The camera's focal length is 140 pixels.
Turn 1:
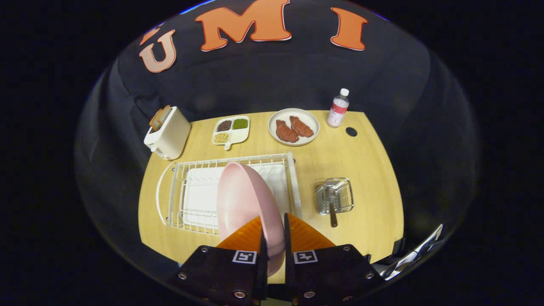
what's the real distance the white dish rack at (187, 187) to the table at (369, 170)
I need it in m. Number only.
0.629
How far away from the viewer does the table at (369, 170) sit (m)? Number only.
0.407
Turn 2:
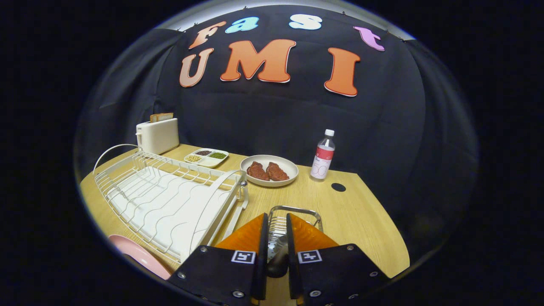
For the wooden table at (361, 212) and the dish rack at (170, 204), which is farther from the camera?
wooden table
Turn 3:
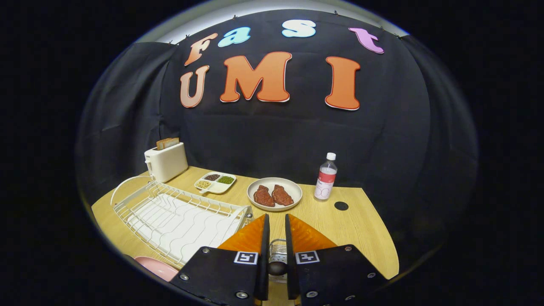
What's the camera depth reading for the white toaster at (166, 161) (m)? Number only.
0.443
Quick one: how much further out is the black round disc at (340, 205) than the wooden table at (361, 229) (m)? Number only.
0.123
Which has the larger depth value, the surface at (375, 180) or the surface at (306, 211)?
surface at (375, 180)
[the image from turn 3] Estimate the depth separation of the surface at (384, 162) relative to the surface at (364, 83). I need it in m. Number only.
0.102
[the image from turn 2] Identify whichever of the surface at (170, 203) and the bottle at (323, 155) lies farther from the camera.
bottle at (323, 155)
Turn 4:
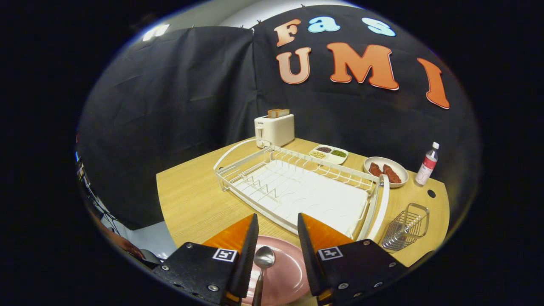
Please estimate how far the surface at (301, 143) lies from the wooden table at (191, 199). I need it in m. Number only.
0.552
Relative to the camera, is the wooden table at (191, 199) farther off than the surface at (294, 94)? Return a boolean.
false
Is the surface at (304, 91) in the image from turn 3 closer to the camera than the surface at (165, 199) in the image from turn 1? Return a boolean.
false
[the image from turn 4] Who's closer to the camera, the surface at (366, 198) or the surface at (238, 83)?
surface at (366, 198)
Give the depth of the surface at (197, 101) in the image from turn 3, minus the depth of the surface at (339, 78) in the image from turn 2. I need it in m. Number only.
0.177
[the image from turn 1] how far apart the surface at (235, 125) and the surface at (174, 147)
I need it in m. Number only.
0.263
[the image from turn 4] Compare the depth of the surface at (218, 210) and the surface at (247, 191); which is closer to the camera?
surface at (218, 210)
